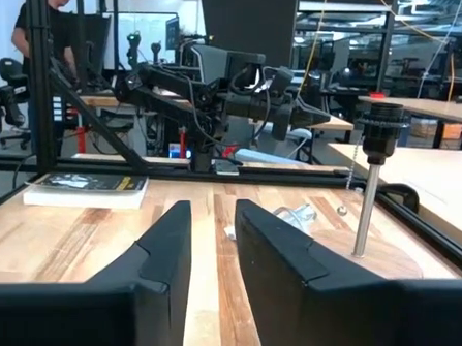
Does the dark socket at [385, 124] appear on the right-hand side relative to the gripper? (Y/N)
Y
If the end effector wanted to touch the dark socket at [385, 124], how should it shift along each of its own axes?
right 19.8 cm, down 3.9 cm, forward 25.5 cm
